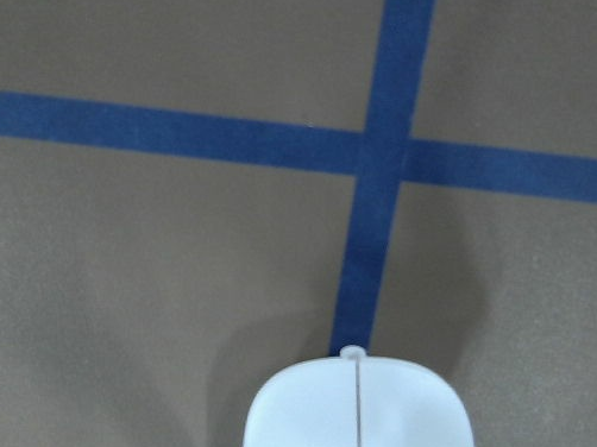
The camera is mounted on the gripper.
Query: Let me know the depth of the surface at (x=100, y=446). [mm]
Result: About 154 millimeters.
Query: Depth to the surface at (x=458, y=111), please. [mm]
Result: 120 millimeters from the camera.
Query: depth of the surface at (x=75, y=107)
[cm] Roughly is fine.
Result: It's 12 centimeters away.
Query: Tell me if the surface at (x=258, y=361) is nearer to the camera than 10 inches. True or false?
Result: True
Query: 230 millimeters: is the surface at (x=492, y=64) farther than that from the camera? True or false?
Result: False
